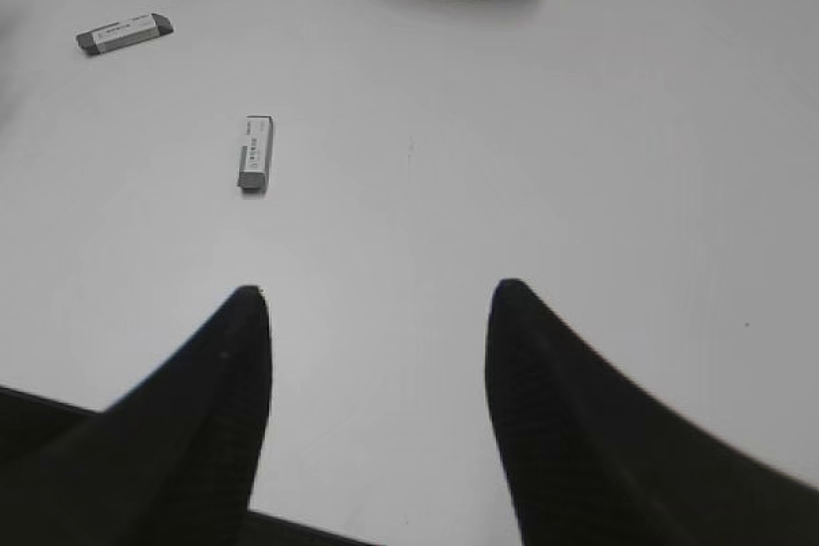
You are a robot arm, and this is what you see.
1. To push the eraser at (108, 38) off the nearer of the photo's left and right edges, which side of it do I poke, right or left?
right
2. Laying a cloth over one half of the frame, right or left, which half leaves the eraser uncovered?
right
